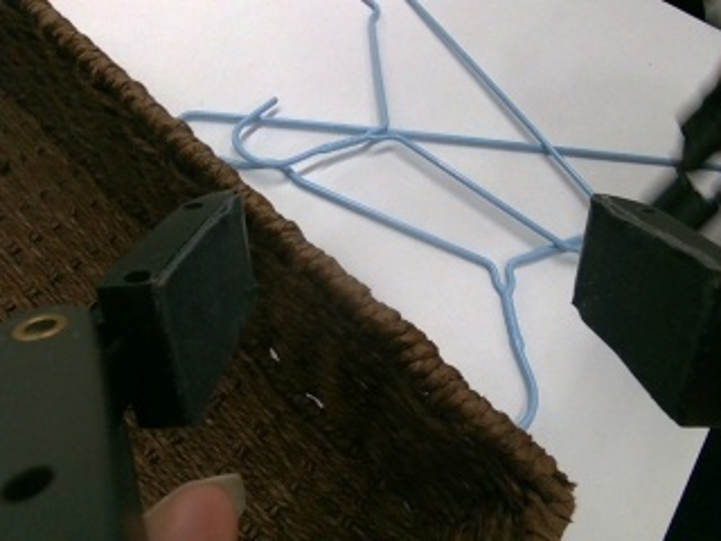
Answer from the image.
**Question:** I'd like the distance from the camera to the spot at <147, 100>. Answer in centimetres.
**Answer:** About 15.6 centimetres.

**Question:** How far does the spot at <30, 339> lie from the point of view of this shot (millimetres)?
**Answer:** About 73 millimetres.

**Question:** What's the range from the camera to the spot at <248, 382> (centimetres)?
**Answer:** About 23.0 centimetres.

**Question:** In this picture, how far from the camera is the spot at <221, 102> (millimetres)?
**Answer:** About 326 millimetres.

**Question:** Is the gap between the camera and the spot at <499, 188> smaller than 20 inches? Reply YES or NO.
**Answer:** YES.

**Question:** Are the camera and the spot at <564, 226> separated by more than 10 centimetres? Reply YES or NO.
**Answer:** YES.

